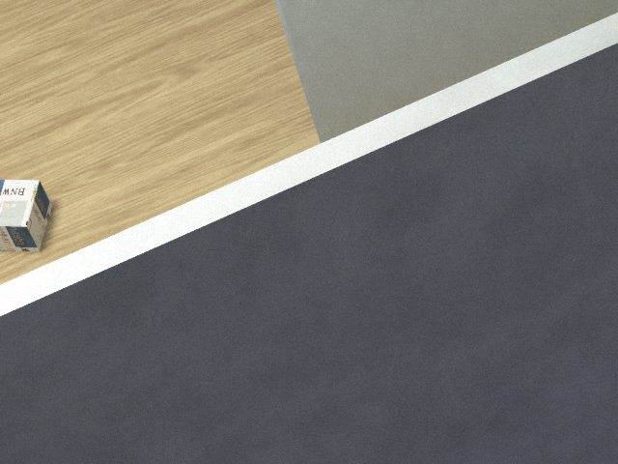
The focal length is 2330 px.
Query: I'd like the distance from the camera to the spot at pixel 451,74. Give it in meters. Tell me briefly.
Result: About 1.77 meters.
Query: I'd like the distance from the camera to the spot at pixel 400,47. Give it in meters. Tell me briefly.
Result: About 1.74 meters.
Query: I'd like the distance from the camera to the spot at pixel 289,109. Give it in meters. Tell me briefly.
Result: About 1.84 meters.
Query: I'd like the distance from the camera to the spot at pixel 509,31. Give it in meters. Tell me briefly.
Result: About 1.74 meters.
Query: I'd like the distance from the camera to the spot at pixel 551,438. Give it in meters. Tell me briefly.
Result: About 1.59 meters.
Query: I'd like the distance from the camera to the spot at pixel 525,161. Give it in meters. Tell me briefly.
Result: About 1.35 meters.
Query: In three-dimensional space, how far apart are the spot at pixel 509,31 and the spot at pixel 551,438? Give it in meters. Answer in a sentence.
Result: I'd say 0.33 meters.
